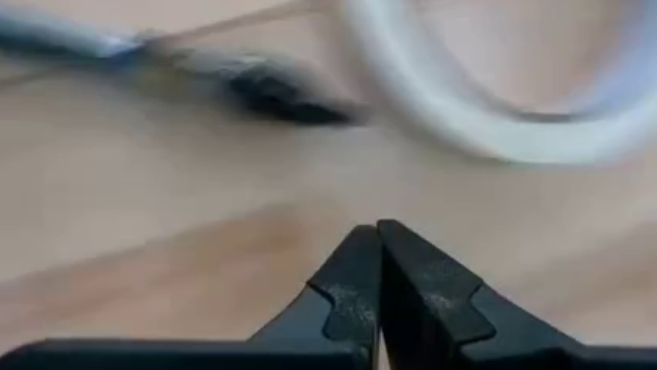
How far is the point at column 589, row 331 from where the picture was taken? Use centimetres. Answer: 15.2 cm
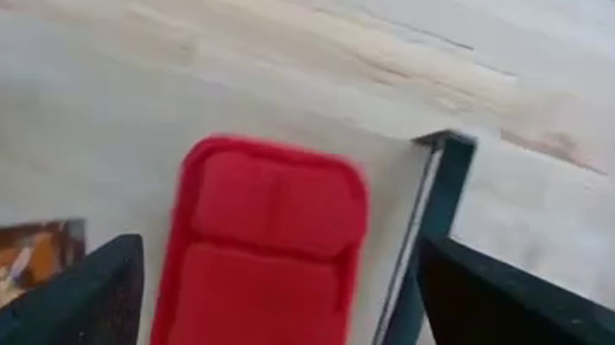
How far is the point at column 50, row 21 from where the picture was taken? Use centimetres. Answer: 34.7 cm
